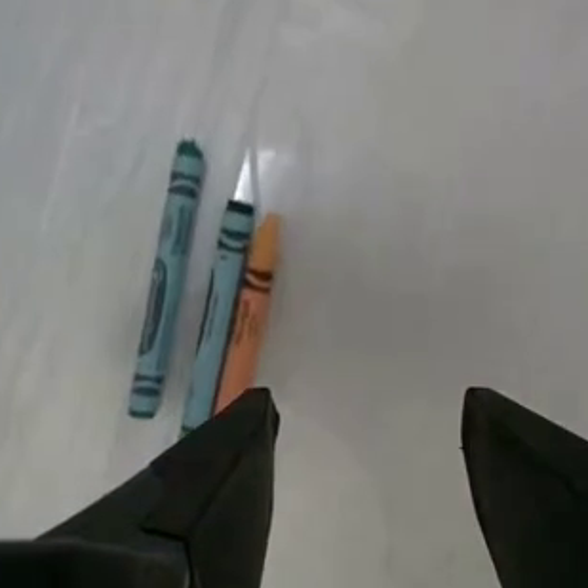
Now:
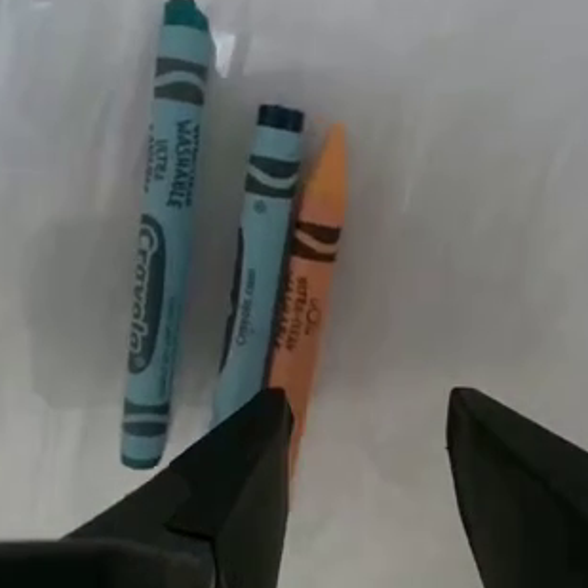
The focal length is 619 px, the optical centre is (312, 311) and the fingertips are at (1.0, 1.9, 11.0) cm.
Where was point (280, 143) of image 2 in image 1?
[239, 222]
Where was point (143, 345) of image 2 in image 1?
[148, 338]
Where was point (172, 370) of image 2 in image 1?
[167, 353]
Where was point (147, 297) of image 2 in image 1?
[153, 309]
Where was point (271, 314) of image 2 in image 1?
[228, 322]
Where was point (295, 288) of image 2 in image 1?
[242, 307]
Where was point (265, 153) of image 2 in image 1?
[230, 227]
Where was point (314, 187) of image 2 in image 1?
[256, 248]
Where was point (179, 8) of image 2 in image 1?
[185, 145]
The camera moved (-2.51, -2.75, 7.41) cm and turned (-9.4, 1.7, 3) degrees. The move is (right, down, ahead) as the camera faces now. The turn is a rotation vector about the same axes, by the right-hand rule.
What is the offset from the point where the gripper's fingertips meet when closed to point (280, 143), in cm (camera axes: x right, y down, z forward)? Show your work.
Match in image 1: (239, 222)
Lens distortion: small
Corrected for the turn = (239, 222) rotated by (9.4, -1.7, -3) degrees = (210, 119)
Parallax in x = 210 - 280 = -70 px
Pixels from centre = 210 - 312 = -102 px
Depth = (focal length · move right - pixels from centre · move ahead) / parallax = (619 · (-2.51) - (-102) · 7.41) / (-70) = (-1553.69 - (-755.82)) / (-70) = -797.87 / (-70) = 11.4 cm
Right of the camera = (x - centre x) · depth / focal length = (280 - 312) · 11.4 / 619 = -0.6 cm
Down from the camera = (y - centre y) · depth / focal length = (143 - 311) · 11.4 / 619 = -3.1 cm
From the fingertips = (right, down, depth) - fingertips = (-0.6, -3.1, 11.4) - (1.0, 1.9, 11.0) = (-1.6, -5.0, 0.4) cm
Between the fingers? no
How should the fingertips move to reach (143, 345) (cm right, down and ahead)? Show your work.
Match in image 1: (148, 338)
Lens distortion: small
Corrected for the turn = (148, 338) rotated by (9.4, -1.7, -3) degrees = (126, 245)
Parallax in y = 245 - 345 = -100 px
Pixels from centre = 245 - 311 = -66 px
Depth = (focal length · move down - pixels from centre · move ahead) / parallax = (619 · (-2.75) - (-66) · 7.41) / (-100) = (-1702.25 - (-489.06)) / (-100) = -1213.19 / (-100) = 12.1 cm
Right of the camera = (x - centre x) · depth / focal length = (143 - 312) · 12.1 / 619 = -3.3 cm
Down from the camera = (y - centre y) · depth / focal length = (345 - 311) · 12.1 / 619 = 0.7 cm
From the fingertips = (right, down, depth) - fingertips = (-3.3, 0.7, 12.1) - (1.0, 1.9, 11.0) = (-4.3, -1.2, 1.1) cm
Between the fingers? maybe
